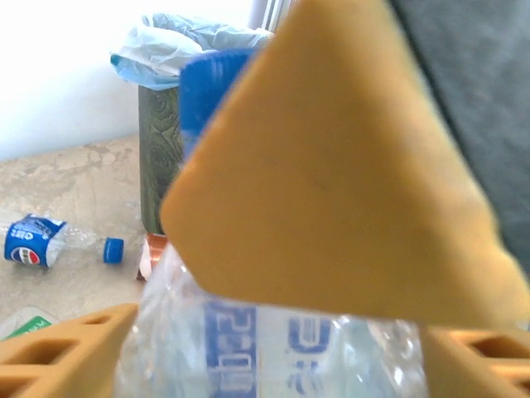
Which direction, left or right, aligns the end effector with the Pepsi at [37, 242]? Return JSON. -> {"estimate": "left"}
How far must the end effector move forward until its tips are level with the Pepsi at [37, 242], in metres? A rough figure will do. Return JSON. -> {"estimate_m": 0.21}
